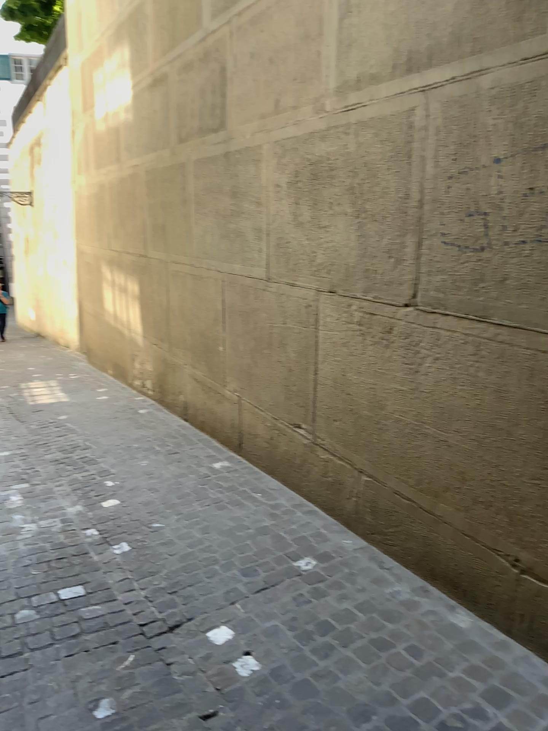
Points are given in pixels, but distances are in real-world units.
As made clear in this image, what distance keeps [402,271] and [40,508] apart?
8.84ft

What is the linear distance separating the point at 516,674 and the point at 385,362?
136 cm

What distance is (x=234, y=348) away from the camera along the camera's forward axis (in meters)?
4.43

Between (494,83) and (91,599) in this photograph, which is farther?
(91,599)

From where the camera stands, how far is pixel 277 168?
3.62 metres

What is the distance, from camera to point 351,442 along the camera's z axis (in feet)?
10.6

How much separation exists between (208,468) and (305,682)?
2279 mm

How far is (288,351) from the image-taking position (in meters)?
3.73

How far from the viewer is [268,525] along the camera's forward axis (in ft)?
11.3

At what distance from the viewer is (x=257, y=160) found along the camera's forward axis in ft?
12.5

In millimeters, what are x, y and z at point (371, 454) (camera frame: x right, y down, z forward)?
(484, 458, 3070)

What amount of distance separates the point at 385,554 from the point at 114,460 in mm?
2433

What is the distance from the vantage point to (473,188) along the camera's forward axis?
230 cm

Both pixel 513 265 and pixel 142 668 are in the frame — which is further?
pixel 142 668

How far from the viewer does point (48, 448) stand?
4.99 meters

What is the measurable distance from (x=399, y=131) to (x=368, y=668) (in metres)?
2.17

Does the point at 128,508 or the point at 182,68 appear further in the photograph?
the point at 182,68

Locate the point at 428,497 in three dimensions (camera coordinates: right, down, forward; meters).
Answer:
(0.68, 0.59, 2.70)

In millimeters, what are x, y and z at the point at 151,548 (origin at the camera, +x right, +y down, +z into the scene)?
(-664, 991, 3260)

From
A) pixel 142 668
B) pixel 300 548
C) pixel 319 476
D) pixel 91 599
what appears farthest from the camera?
pixel 319 476

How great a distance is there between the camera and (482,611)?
2479 millimetres

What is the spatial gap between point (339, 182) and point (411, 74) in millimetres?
654

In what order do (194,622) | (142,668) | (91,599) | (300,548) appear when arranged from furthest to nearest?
(300,548) > (91,599) > (194,622) > (142,668)
